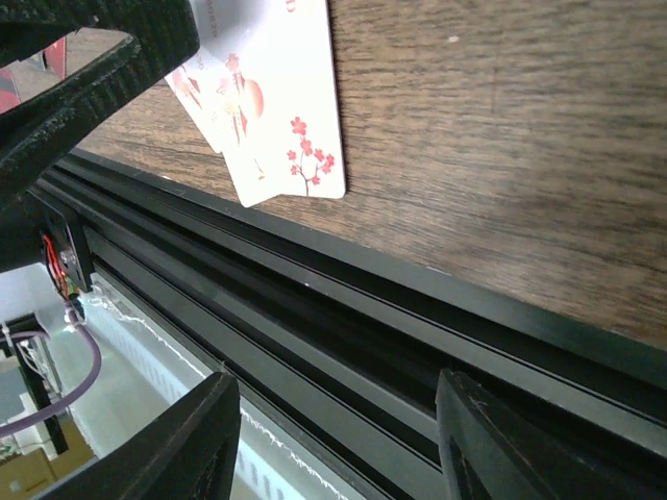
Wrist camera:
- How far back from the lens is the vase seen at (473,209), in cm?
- I can't answer that: there isn't a vase in the photo.
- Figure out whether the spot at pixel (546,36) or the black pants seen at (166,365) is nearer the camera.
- I can't find the black pants in this picture.
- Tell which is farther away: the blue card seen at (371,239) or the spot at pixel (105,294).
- I can't tell, because I don't see any blue card.
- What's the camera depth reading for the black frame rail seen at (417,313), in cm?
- 13.5 cm.
